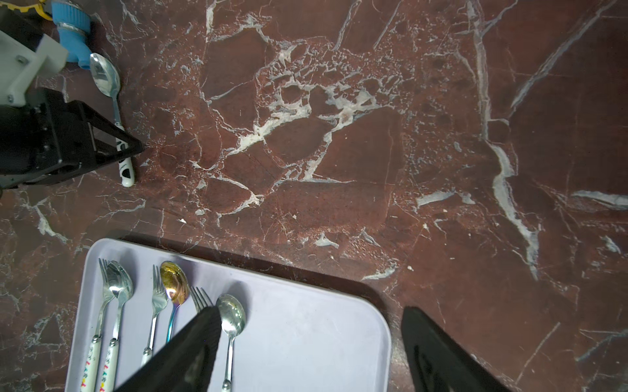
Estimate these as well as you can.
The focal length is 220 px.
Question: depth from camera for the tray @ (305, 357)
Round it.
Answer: about 23cm

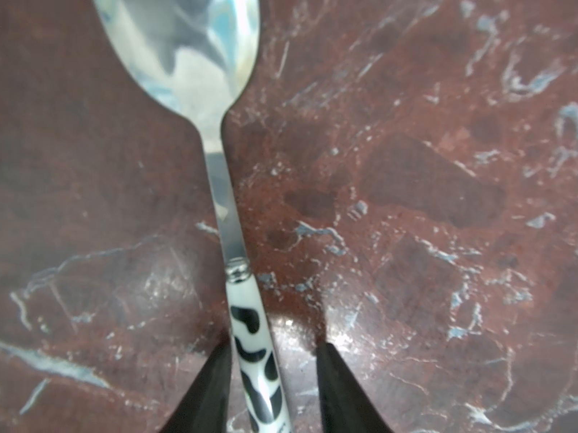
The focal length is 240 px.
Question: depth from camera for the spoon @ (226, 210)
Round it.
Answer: about 8cm

